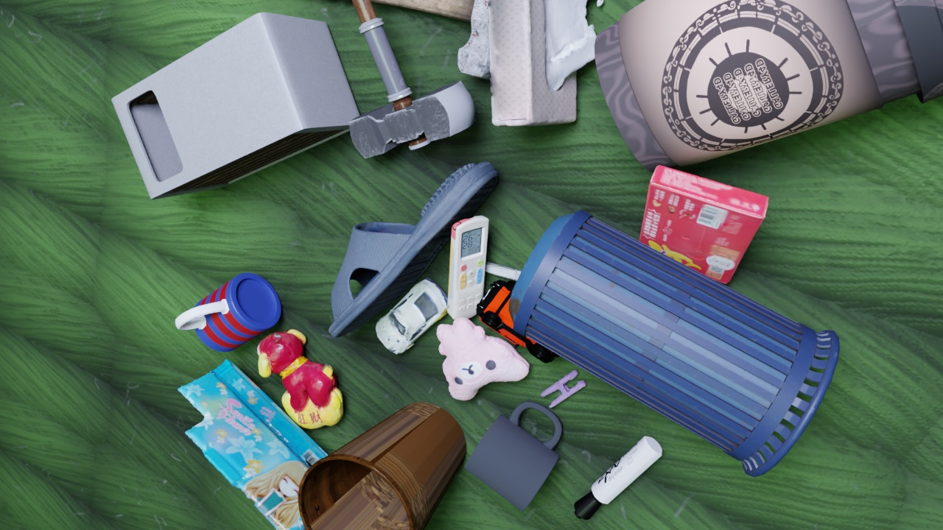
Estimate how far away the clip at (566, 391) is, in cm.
72.1
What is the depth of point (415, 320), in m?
0.748
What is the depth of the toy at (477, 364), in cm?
72.8
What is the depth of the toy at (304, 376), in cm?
83.0
